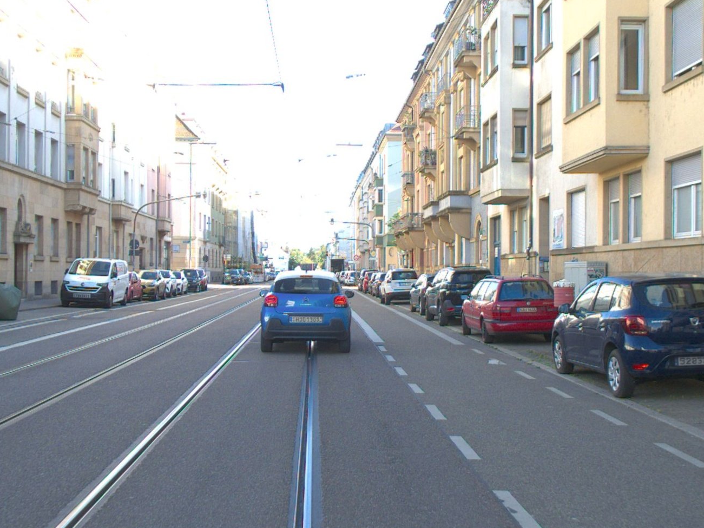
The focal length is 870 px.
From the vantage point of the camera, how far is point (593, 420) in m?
9.55

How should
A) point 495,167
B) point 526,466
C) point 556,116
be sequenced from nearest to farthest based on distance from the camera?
point 526,466 < point 556,116 < point 495,167

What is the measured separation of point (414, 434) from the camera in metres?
8.24

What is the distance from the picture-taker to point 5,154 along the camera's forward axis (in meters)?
35.2

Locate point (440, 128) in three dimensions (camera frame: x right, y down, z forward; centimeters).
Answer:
(526, -772, 5217)

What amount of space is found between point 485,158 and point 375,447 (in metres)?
27.7

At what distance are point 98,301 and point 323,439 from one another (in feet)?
94.6

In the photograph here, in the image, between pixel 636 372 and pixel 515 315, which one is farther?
pixel 515 315

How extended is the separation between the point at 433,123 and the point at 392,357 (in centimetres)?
4196

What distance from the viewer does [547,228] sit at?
30.0 m

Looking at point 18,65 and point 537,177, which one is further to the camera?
point 18,65

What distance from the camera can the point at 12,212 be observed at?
35484mm

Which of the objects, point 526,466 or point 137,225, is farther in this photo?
point 137,225

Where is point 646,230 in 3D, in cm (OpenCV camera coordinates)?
(684, -75, 2033)

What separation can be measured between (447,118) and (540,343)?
31790 millimetres

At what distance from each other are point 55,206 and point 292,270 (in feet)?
91.5

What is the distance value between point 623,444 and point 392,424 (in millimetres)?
2205

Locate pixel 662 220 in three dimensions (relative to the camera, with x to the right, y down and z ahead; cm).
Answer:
(689, -93, 1949)

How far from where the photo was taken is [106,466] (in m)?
6.88

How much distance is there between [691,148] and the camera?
18.0 m

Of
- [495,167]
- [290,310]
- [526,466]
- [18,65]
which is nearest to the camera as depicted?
[526,466]

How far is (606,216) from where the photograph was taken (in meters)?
23.3

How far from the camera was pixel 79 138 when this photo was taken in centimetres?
4313
